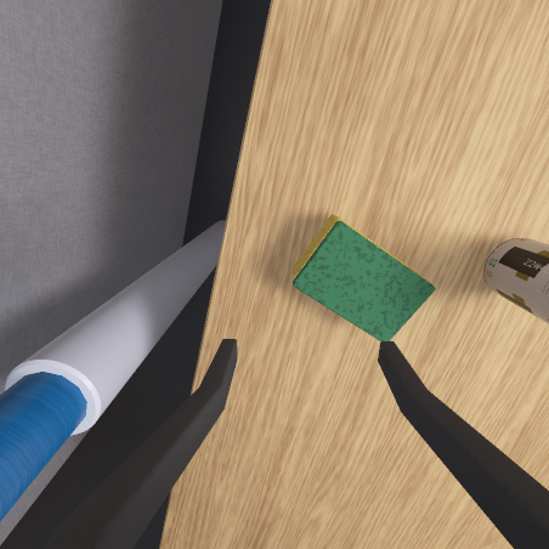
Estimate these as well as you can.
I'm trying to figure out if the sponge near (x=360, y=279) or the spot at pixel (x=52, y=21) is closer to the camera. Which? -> The nearer one is the sponge near (x=360, y=279).
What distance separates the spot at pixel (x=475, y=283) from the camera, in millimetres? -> The camera is 246 mm from the spot at pixel (x=475, y=283).
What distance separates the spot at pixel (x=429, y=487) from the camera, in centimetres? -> About 33.7 cm.
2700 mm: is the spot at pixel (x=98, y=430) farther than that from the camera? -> No.
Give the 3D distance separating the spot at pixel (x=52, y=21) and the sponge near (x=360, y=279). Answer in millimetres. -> About 440 mm apart.
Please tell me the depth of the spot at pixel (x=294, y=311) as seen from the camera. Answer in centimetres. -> It's about 26.5 cm away.
